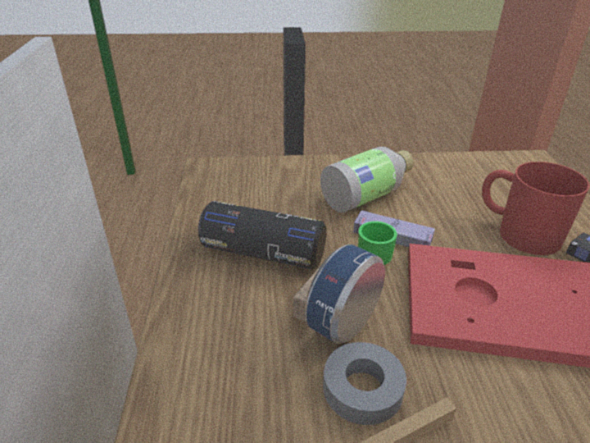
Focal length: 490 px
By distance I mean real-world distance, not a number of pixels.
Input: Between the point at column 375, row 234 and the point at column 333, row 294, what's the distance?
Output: Around 0.174 meters.
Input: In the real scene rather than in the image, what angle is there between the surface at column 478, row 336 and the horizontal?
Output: Around 1°.
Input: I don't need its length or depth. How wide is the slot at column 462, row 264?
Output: Around 0.012 meters.
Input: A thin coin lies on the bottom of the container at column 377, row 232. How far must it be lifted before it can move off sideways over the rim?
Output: Around 0.026 meters.
